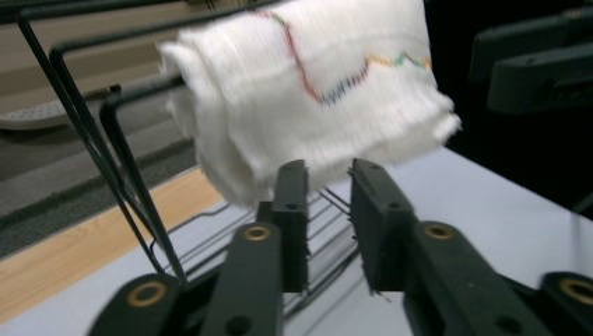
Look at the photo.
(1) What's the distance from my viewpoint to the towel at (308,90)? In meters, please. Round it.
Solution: about 0.14 meters
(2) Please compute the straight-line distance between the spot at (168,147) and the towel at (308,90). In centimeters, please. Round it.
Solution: about 146 centimeters
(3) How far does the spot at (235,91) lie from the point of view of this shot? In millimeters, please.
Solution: about 120 millimeters
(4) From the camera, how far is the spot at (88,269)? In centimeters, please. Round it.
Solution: about 34 centimeters
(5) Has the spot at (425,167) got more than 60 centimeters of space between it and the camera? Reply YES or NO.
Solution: NO
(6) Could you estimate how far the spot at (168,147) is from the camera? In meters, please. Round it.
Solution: about 1.46 meters
